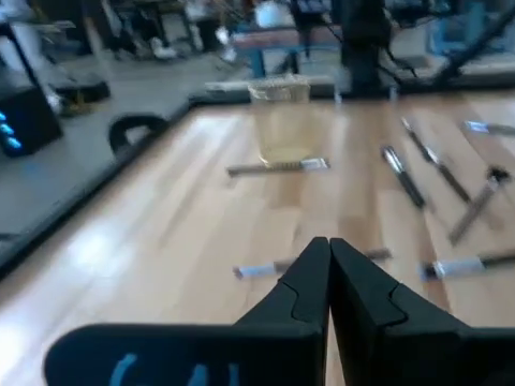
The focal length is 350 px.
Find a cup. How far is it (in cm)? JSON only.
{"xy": [279, 94], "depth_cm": 46.8}
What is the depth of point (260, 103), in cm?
46.3
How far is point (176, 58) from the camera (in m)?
4.821
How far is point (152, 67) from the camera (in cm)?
477.1
